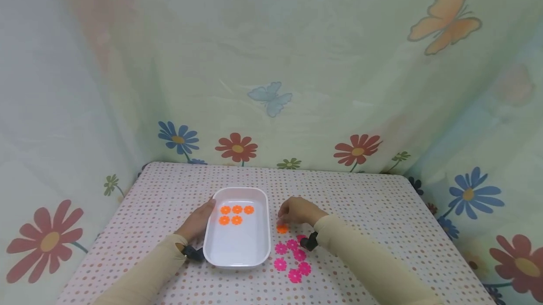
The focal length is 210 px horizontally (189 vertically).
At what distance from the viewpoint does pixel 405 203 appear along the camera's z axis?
0.737 metres

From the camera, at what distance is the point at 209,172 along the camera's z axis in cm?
77.8

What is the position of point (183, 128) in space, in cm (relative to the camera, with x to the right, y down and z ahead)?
(-29.1, -8.8, 66.6)

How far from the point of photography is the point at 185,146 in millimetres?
729

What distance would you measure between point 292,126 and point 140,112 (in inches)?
19.05

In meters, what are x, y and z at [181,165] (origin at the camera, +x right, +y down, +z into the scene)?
(-0.355, 0.059, 0.793)

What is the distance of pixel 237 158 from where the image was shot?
30.66 inches

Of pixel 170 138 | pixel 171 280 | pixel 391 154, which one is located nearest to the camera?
pixel 171 280

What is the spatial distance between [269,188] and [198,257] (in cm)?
32.2

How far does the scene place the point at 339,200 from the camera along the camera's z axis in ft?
2.372

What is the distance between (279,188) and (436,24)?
24.77 inches

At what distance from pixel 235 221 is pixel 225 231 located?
4.4cm

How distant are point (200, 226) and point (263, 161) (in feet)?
1.178

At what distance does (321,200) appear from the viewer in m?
0.716

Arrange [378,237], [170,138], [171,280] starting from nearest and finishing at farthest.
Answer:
[171,280] < [378,237] < [170,138]

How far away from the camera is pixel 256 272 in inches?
20.39

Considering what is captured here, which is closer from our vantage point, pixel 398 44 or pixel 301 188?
pixel 398 44

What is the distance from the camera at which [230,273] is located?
0.509m

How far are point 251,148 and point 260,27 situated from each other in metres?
0.404

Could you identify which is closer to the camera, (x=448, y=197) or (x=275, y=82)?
(x=275, y=82)

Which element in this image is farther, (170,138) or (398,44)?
(170,138)

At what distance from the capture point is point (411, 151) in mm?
796

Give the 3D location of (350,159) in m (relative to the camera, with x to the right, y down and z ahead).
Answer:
(0.288, 0.030, 0.785)
